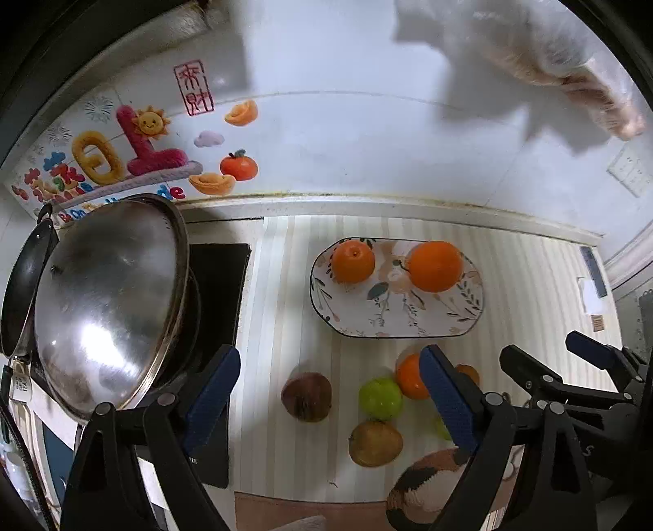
Would you say point 472,300 is behind point 427,480, depth-wise, from the camera's view?
A. No
B. Yes
B

So how far away from us is point 238,423 in this picture?
A. 0.141 m
B. 0.032 m
C. 0.067 m
D. 0.294 m
D

Order point 387,76 and point 285,468 by distance to the camera: which is closest?
A. point 285,468
B. point 387,76
B

I want to know how far point 294,192 is from the camera.
A. 0.095 m
B. 0.046 m
C. 0.196 m
D. 0.407 m
D

Distance of point 388,160 from the lens?
A. 0.230 m
B. 0.337 m
B

Point 294,192 from point 388,160, distance?
A. 0.166 m
B. 0.082 m
A

